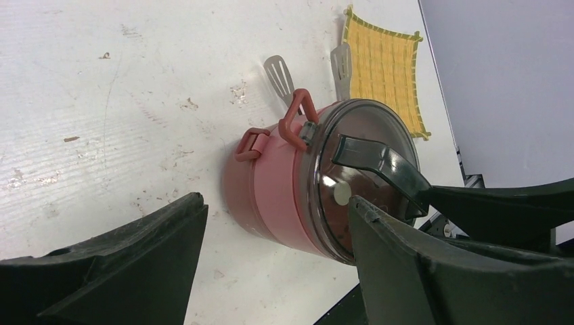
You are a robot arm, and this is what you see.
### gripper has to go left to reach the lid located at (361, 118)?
nope

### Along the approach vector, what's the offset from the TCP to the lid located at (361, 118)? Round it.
about 4 inches

